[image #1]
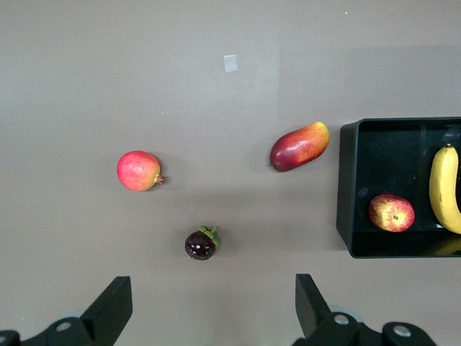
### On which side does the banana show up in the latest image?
Right

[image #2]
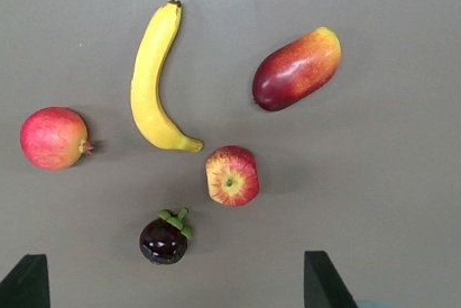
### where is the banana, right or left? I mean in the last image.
Left

